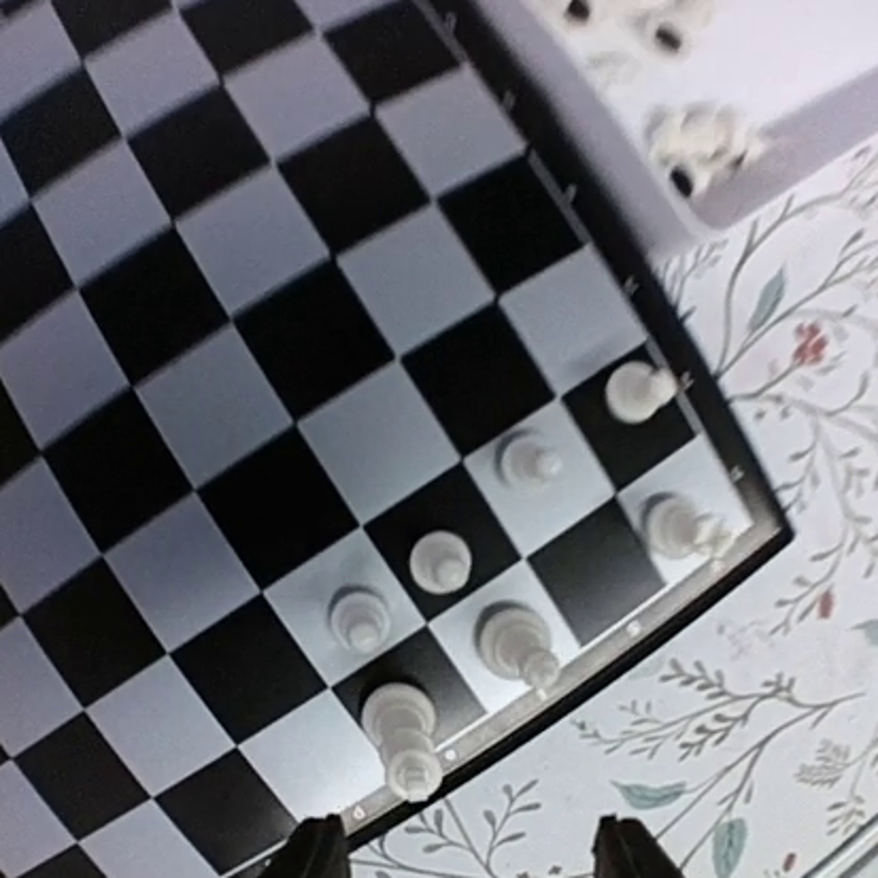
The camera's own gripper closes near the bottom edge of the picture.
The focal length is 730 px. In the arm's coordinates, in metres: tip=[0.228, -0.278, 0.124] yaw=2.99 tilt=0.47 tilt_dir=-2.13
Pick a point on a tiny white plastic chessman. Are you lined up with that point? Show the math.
Tiny white plastic chessman: pixel (441, 558)
Spot straight below the gripper: (402, 671)
Error right in the image ≈ 0.010 m
Error up in the image ≈ 0.031 m
Image right, in the arm's axes = (cos(yaw), sin(yaw)) = (cos(2.99), sin(2.99)) = (-0.989, 0.151)
Image up, in the arm's axes = (-sin(yaw), cos(yaw)) = (-0.151, -0.989)
Move = error right * image right + error up * image up = 0.010 * (-0.989, 0.151) + 0.031 * (-0.151, -0.989) = (-0.015, -0.029) m
Target = tip + move = (0.228, -0.278) + (-0.015, -0.029) = (0.213, -0.307) m
Length of the move = sqrt((-0.015)^2 + (-0.029)^2) = 0.033 m
Lined up (within 0.02 m)? 0.033 >= 0.02, so no
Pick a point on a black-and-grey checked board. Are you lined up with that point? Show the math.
Black-and-grey checked board: pixel (190, 290)
Spot straight below the gripper: (402, 671)
Error right in the image ≈ -0.056 m
Error up in the image ≈ 0.101 m
Image right, in the arm's axes = (cos(yaw), sin(yaw)) = (cos(2.99), sin(2.99)) = (-0.989, 0.151)
Image up, in the arm's axes = (-sin(yaw), cos(yaw)) = (-0.151, -0.989)
Move = error right * image right + error up * image up = -0.056 * (-0.989, 0.151) + 0.101 * (-0.151, -0.989) = (0.040, -0.108) m
Target = tip + move = (0.228, -0.278) + (0.040, -0.108) = (0.268, -0.386) m
Length of the move = sqrt(0.040^2 + (-0.108)^2) = 0.115 m
Lined up (within 0.02 m)? 0.115 >= 0.02, so no
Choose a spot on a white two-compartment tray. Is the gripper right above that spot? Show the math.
White two-compartment tray: pixel (832, 62)
Spot straight below the gripper: (402, 671)
Error right in the image ≈ 0.163 m
Error up in the image ≈ 0.212 m
Image right, in the arm's axes = (cos(yaw), sin(yaw)) = (cos(2.99), sin(2.99)) = (-0.989, 0.151)
Image up, in the arm's axes = (-sin(yaw), cos(yaw)) = (-0.151, -0.989)
Move = error right * image right + error up * image up = 0.163 * (-0.989, 0.151) + 0.212 * (-0.151, -0.989) = (-0.193, -0.185) m
Target = tip + move = (0.228, -0.278) + (-0.193, -0.185) = (0.035, -0.463) m
Length of the move = sqrt((-0.193)^2 + (-0.185)^2) = 0.267 m
Lined up (within 0.02 m)? 0.267 >= 0.02, so no
